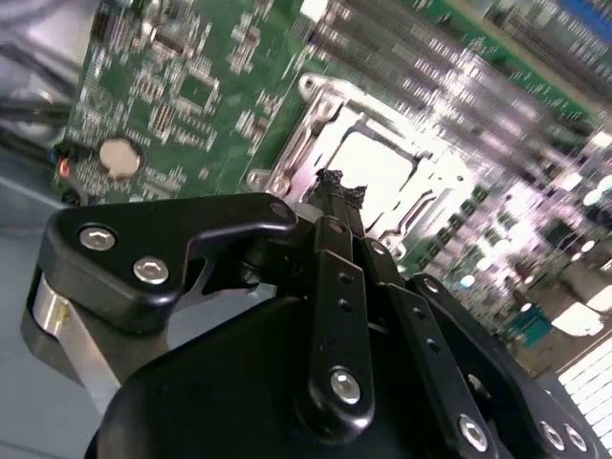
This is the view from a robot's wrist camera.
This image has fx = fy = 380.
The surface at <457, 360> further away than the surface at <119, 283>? Yes.
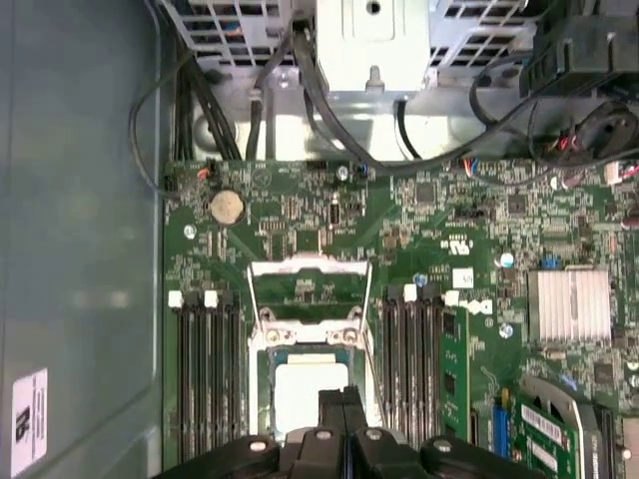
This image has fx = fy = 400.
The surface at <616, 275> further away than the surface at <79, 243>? Yes.
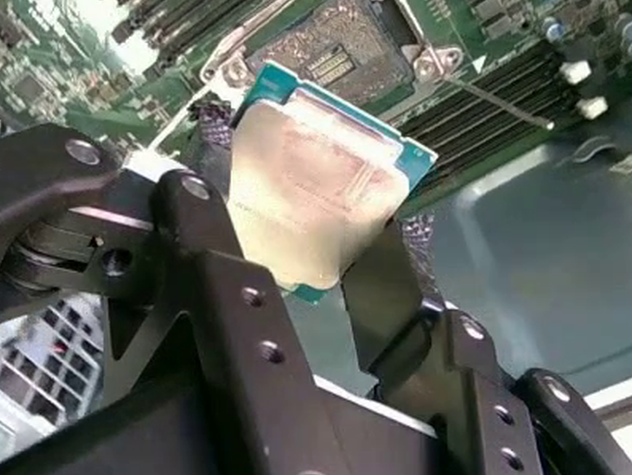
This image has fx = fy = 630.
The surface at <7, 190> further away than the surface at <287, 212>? No.
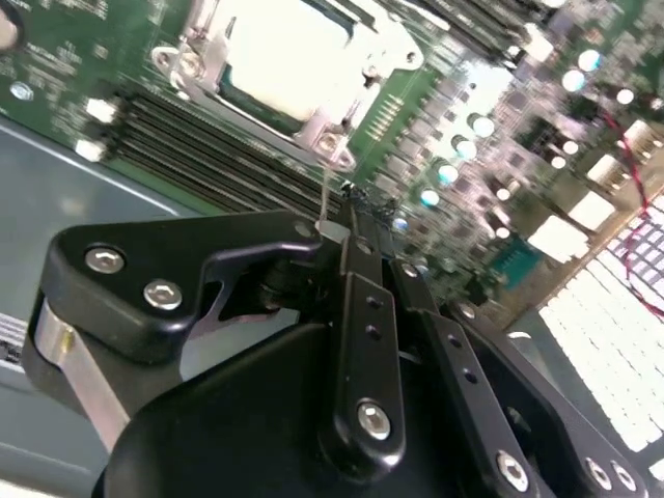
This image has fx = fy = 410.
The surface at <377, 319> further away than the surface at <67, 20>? No.
